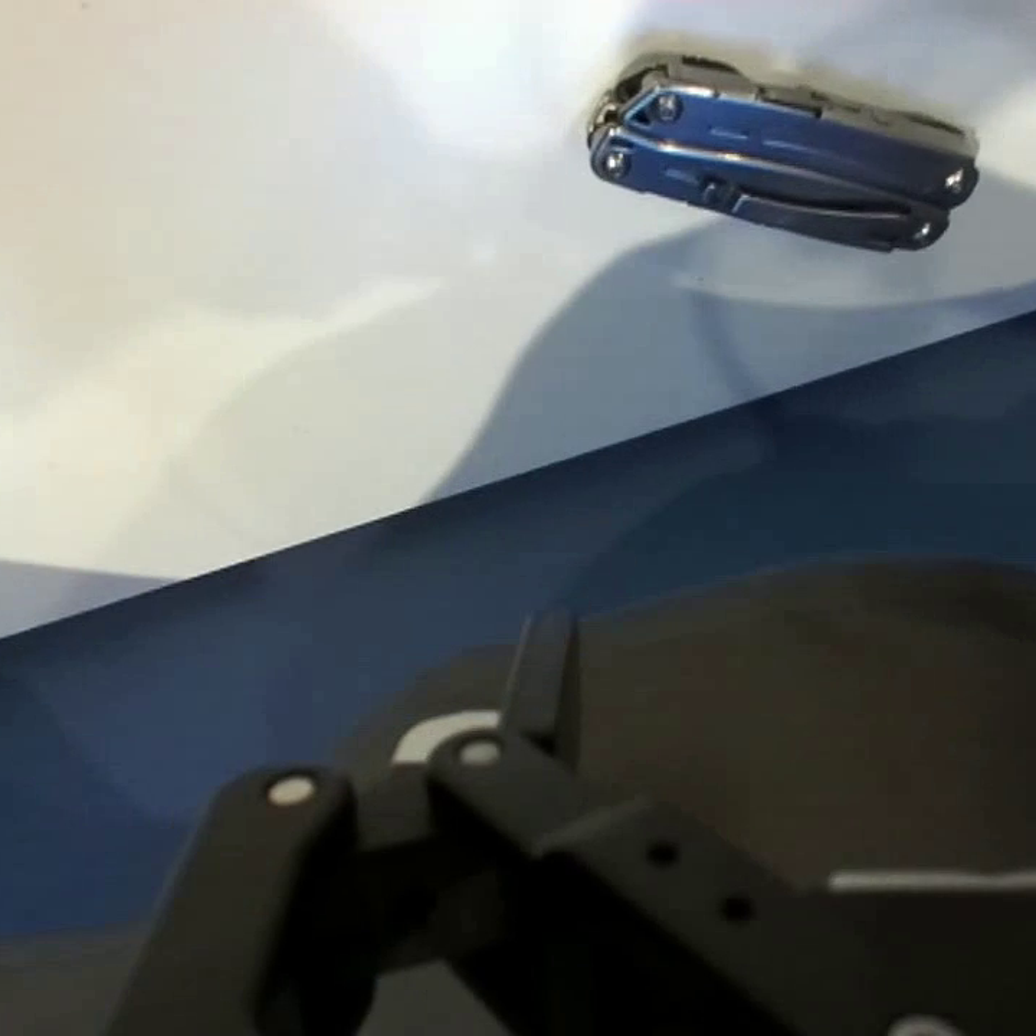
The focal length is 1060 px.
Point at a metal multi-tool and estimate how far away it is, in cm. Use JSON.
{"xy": [839, 170], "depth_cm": 26.5}
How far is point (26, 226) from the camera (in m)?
0.267
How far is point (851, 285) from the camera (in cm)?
30.9
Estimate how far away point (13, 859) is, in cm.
36.1
